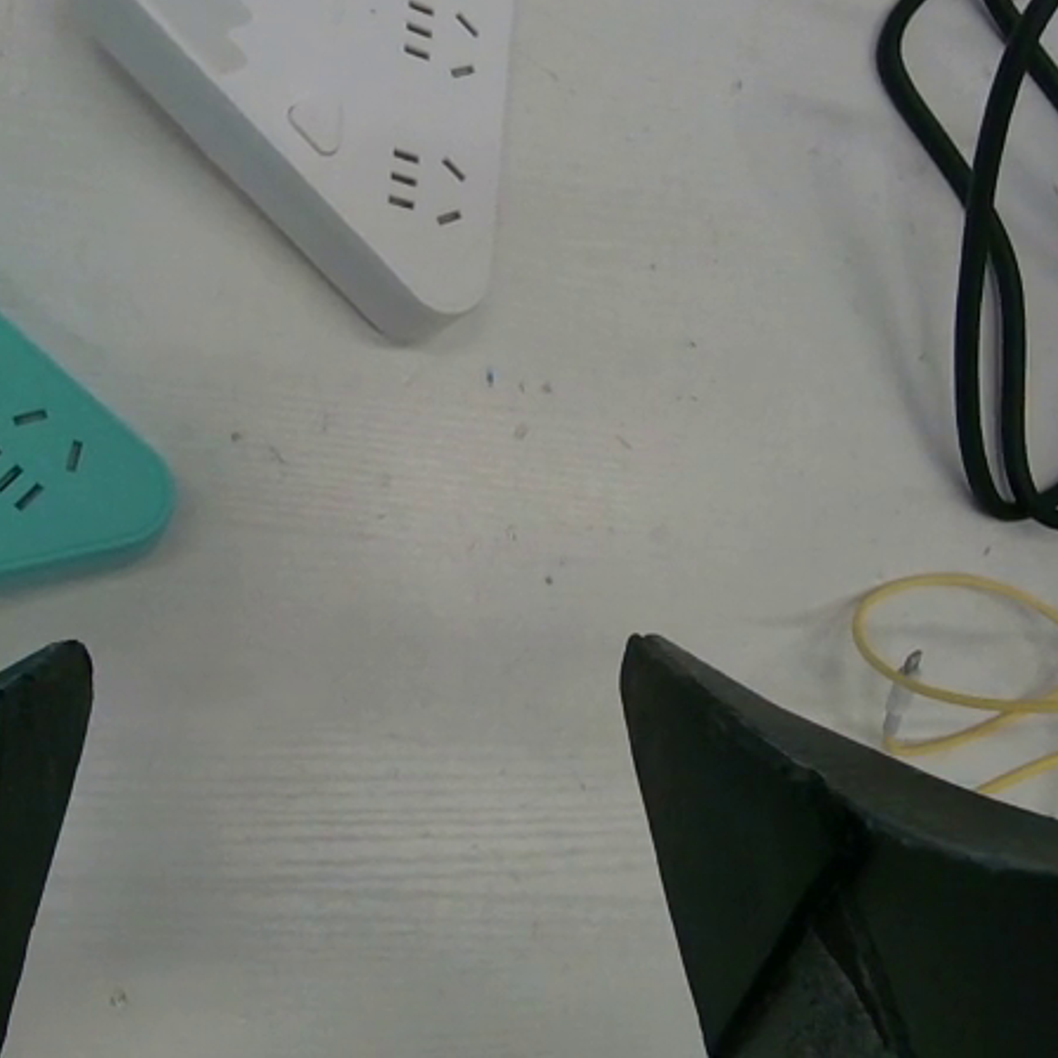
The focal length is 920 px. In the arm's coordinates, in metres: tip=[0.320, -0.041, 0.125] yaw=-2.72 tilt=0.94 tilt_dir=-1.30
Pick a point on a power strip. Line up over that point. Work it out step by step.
Power strip: at (329, 55)
Going straight down, the gripper lands at: (291, 619)
Gap right in the image ≈ 0.003 m
Gap up in the image ≈ 0.143 m
Image right, in the arm's axes = (cos(yaw), sin(yaw)) = (cos(-2.72), sin(-2.72)) = (-0.912, -0.409)
Image up, in the arm's axes = (-sin(yaw), cos(yaw)) = (0.409, -0.912)
Move = gap right × image right + gap up × image up = 0.003 × (-0.912, -0.409) + 0.143 × (0.409, -0.912) = (0.056, -0.132) m
New position = tip + move = (0.320, -0.041) + (0.056, -0.132) = (0.376, -0.173) m
Distance to move = √(0.056² + (-0.132)²) = 0.143 m
Already lined up (within 0.02 m)? 0.143 ≥ 0.02, so no
